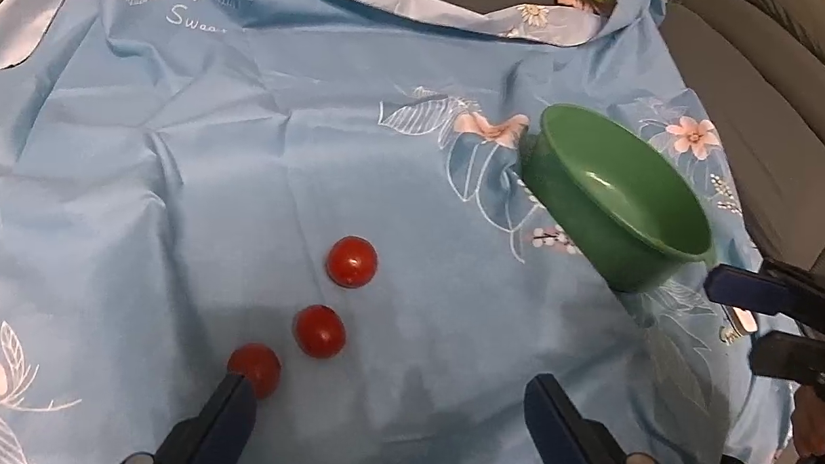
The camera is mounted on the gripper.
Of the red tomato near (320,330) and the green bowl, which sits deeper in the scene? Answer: The green bowl
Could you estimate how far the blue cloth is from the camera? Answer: Approximately 21.3 centimeters
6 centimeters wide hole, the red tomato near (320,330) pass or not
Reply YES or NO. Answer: YES
